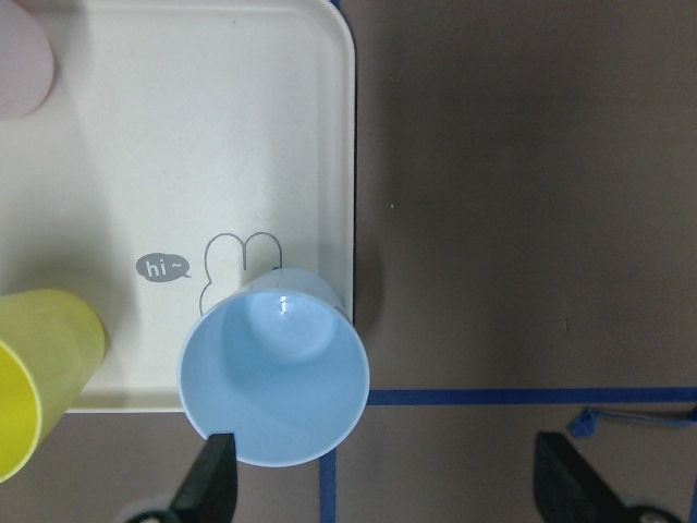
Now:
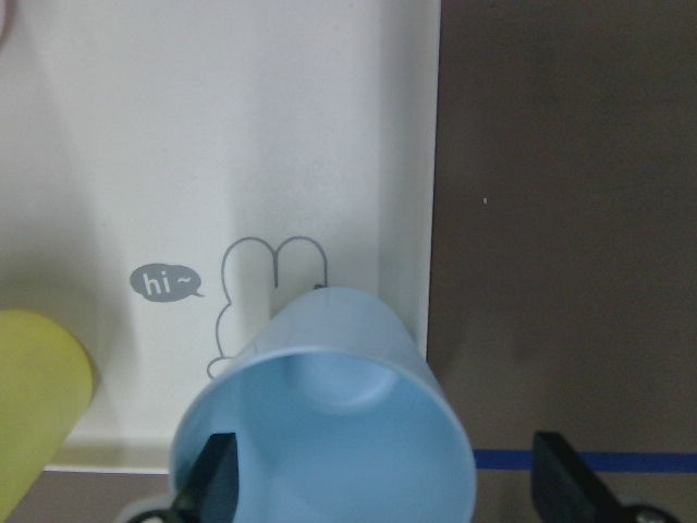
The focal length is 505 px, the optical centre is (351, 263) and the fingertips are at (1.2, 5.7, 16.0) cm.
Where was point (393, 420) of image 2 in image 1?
[328, 361]
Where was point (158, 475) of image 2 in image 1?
[153, 416]
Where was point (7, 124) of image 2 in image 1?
[47, 152]
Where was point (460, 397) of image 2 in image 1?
[379, 351]
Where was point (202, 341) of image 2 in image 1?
[189, 311]
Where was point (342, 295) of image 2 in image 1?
[292, 273]
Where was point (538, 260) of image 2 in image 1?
[432, 248]
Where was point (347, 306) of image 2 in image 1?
[295, 280]
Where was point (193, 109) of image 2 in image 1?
[185, 143]
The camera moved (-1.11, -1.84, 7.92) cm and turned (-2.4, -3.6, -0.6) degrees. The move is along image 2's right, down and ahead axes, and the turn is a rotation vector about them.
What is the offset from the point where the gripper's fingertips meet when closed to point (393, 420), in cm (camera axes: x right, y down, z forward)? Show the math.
Same point in image 1: (328, 361)
Lens distortion: small
Without the rotation = (328, 361) rotated by (2.4, 3.6, 0.6) degrees = (359, 339)
Shift in y = 339 - 420 = -81 px
Pixels from centre = 339 - 263 = 76 px
Depth = (focal length × move down - pixels from centre × move ahead) / shift = (505 × (-1.84) - 76 × 7.92) / (-81) = (-929.2 - 601.92) / (-81) = -1531.12 / (-81) = 18.9 cm
Right of the camera = (x - centre x) × depth / focal length = (393 - 351) × 18.9 / 505 = 1.6 cm
Down from the camera = (y - centre y) × depth / focal length = (420 - 263) × 18.9 / 505 = 5.9 cm
Offset = (right, down, depth) - fingertips = (1.6, 5.9, 18.9) - (1.2, 5.7, 16.0) = (0.4, 0.2, 2.9) cm
Is that point where the fingertips would close? no
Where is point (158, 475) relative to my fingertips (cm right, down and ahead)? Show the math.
Same point in image 1: (153, 416)
Lens distortion: small
Without the rotation = (153, 416) rotated by (2.4, 3.6, 0.6) degrees = (189, 388)
Shift in y = 388 - 475 = -87 px
Pixels from centre = 388 - 263 = 125 px
Depth = (focal length × move down - pixels from centre × move ahead) / shift = (505 × (-1.84) - 125 × 7.92) / (-87) = (-929.2 - 990) / (-87) = -1919.2 / (-87) = 22.1 cm
Right of the camera = (x - centre x) × depth / focal length = (158 - 351) × 22.1 / 505 = -8.4 cm
Down from the camera = (y - centre y) × depth / focal length = (475 - 263) × 22.1 / 505 = 9.3 cm
Offset = (right, down, depth) - fingertips = (-8.4, 9.3, 22.1) - (1.2, 5.7, 16.0) = (-9.6, 3.6, 6.1) cm
Is that point where the fingertips would close? no
